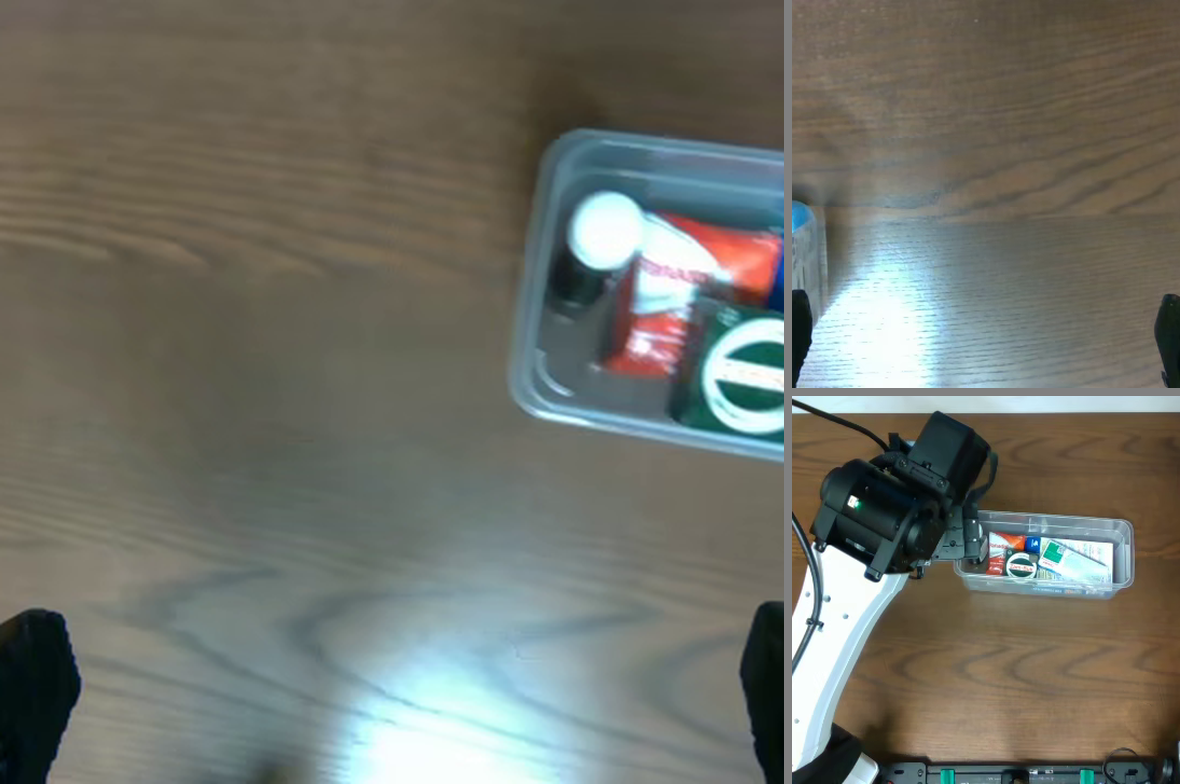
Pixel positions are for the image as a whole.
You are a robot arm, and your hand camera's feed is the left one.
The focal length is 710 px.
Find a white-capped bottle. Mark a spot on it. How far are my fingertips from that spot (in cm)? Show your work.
Where the fingertips would meet: pixel (385, 643), depth: about 9.5 cm
White-capped bottle: pixel (595, 244), depth: about 30.6 cm
Forward = object depth - fingertip depth = 30.6 - 9.5 = 21.1 cm
Right of the fingertips: about 8.9 cm
Down from the fingertips: about -9.8 cm
Straight-line distance = sqrt(forward^2 + right^2 + down^2) = sqrt(21.1^2 + 8.9^2 + (-9.8)^2) = 24.9 cm
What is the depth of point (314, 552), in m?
0.429
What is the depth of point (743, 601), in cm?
40.4
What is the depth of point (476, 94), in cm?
42.3
